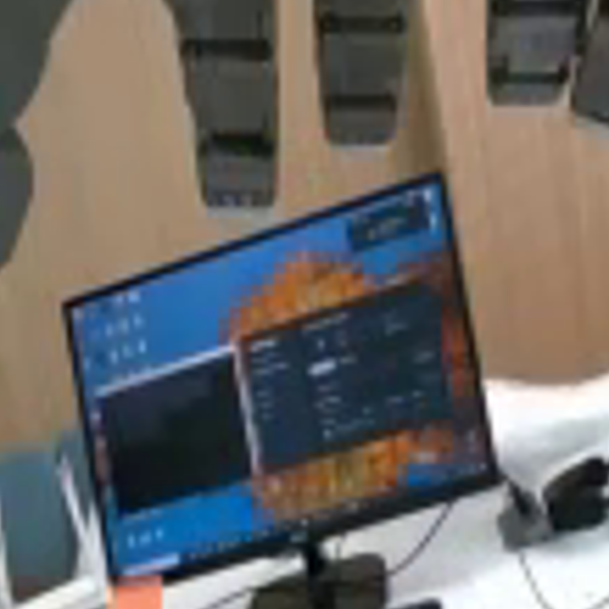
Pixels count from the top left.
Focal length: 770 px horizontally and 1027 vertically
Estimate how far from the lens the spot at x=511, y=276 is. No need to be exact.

250 centimetres

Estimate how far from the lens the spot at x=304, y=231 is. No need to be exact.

104 centimetres

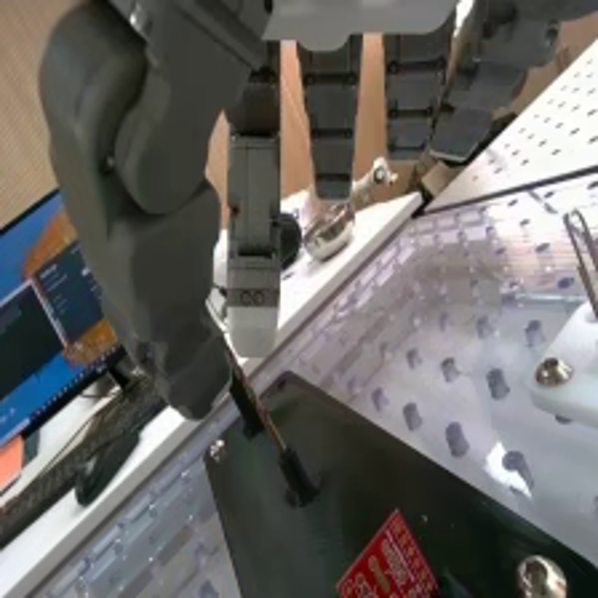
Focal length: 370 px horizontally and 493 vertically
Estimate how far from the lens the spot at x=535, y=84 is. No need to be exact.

233 centimetres

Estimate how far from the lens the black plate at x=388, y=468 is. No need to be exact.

13 centimetres

